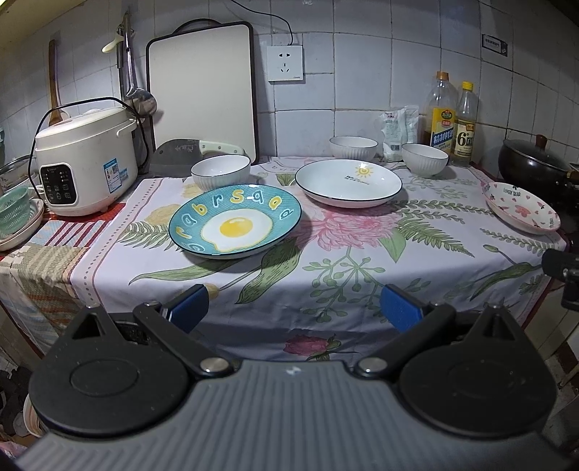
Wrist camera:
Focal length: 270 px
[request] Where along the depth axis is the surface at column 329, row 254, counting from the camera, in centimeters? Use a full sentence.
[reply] From where the picture was taken, the surface at column 329, row 254 is about 36 centimeters away.
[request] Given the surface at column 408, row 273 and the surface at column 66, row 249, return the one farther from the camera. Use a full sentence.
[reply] When the surface at column 408, row 273 and the surface at column 66, row 249 are compared by camera distance, the farther is the surface at column 66, row 249.
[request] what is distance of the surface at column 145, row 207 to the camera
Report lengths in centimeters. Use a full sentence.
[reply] Relative to the camera, the surface at column 145, row 207 sits at a depth of 49 centimeters.
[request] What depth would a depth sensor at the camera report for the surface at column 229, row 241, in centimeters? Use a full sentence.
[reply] Looking through the camera, the surface at column 229, row 241 is about 38 centimeters away.
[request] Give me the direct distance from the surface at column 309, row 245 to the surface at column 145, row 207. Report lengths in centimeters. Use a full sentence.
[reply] A string stretched from the surface at column 309, row 245 to the surface at column 145, row 207 would measure 34 centimeters.
